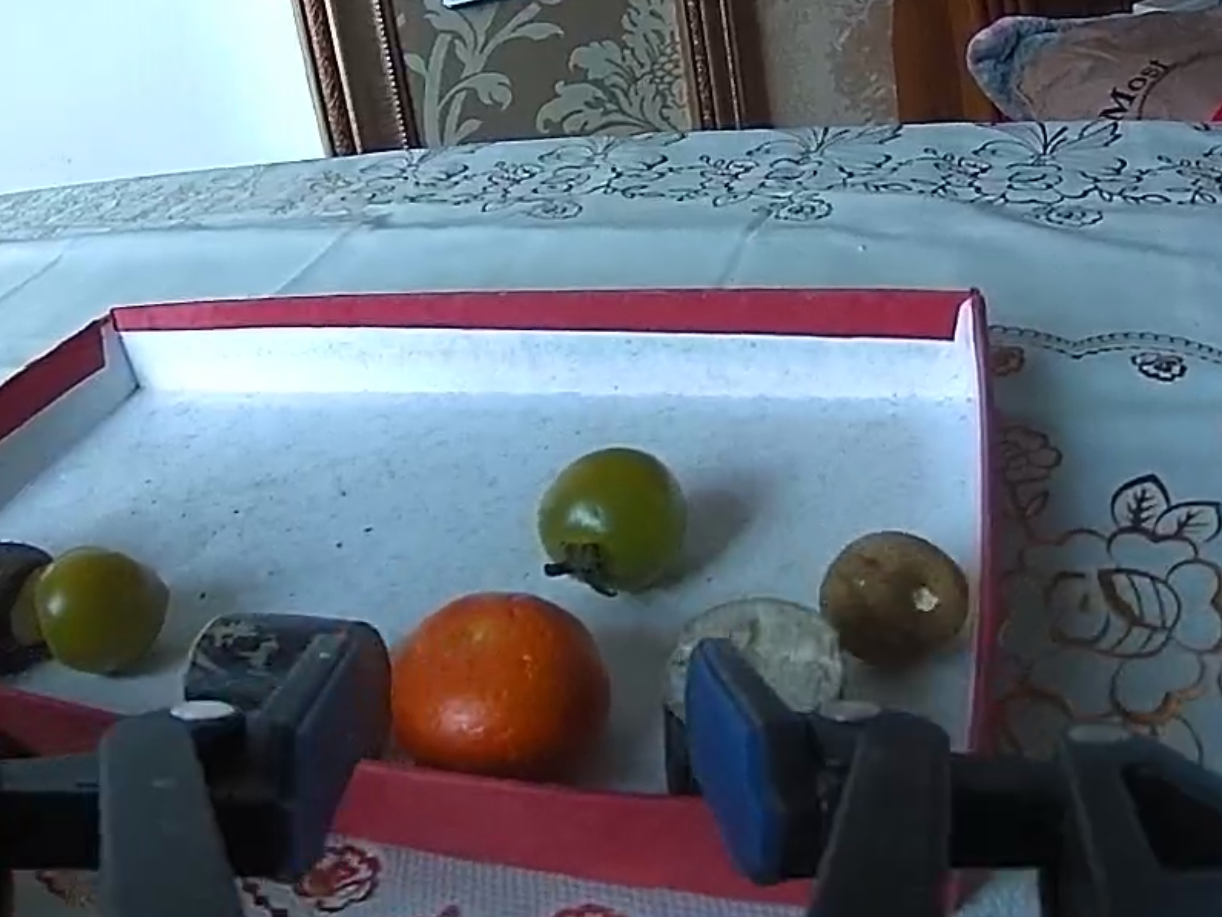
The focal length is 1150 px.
Prompt: How wide is the green fruit at column 613, row 513, for grasping purposes?
Response: ~3.4 centimeters

Prompt: What's the z-distance of the green fruit at column 613, row 513 from the camera?
Response: ~26.0 centimeters

